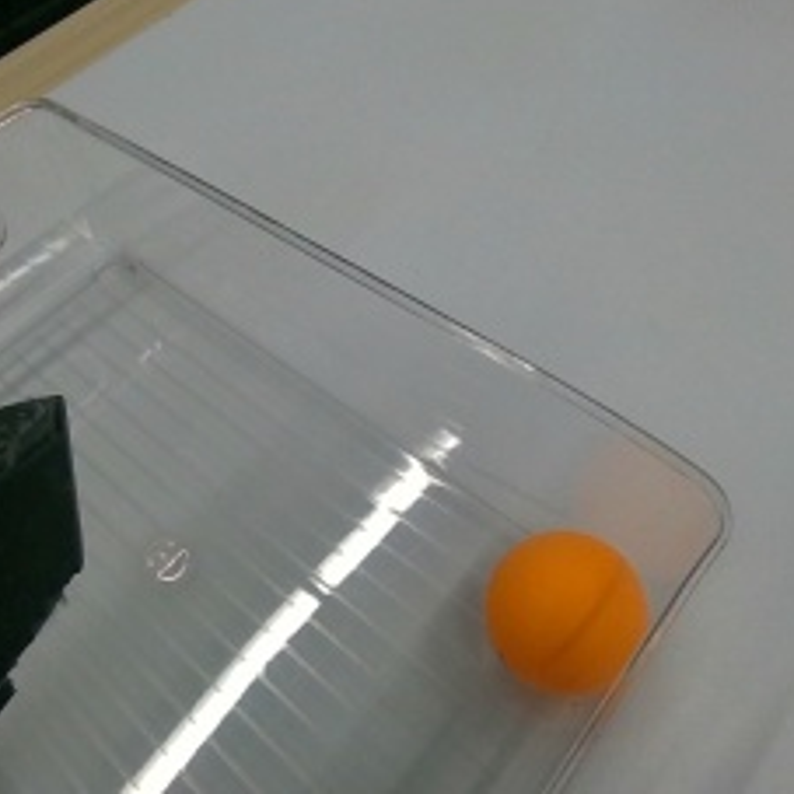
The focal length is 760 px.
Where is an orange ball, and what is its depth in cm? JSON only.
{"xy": [564, 596], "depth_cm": 18.0}
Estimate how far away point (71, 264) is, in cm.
32.6
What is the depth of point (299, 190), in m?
0.338
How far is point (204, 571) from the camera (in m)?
0.238
